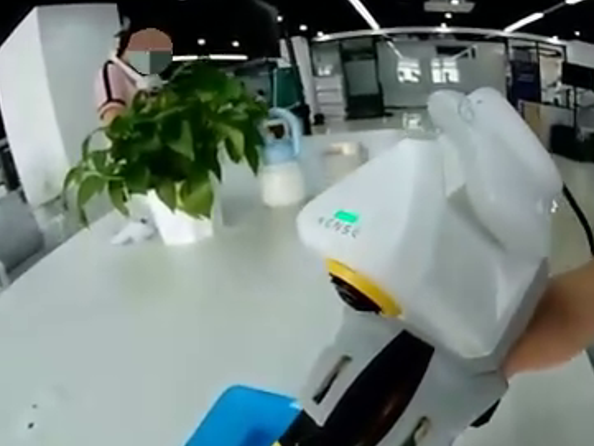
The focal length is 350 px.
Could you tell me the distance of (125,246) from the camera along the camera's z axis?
0.724 m

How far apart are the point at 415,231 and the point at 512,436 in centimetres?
23.7

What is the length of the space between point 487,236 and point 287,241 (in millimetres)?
508

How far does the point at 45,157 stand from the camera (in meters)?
2.407

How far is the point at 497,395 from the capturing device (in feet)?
0.319

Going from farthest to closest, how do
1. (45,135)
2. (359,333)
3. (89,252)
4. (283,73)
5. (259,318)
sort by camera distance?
(45,135)
(283,73)
(89,252)
(259,318)
(359,333)

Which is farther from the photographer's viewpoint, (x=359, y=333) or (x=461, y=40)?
(x=461, y=40)

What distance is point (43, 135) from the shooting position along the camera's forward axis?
91.96 inches

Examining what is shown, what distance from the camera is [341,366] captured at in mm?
149

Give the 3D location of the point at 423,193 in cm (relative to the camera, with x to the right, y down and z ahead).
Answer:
(3.3, -0.9, 8.9)

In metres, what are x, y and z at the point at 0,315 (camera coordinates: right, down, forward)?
(-0.658, 0.161, 0.545)

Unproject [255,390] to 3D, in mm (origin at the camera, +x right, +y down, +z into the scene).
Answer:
(-30, 121, 231)

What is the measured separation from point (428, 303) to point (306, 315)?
32.0 centimetres

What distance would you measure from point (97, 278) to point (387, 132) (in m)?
1.291

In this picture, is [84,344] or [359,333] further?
[84,344]

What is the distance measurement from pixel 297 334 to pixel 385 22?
6.323 meters

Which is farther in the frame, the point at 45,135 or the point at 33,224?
the point at 45,135

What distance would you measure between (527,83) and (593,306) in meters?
6.542

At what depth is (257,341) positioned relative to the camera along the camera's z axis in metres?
0.362

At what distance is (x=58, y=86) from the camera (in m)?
2.252

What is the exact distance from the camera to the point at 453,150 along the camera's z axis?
9.0cm

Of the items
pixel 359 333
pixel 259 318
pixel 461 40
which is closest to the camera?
pixel 359 333

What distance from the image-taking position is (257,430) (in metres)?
0.241
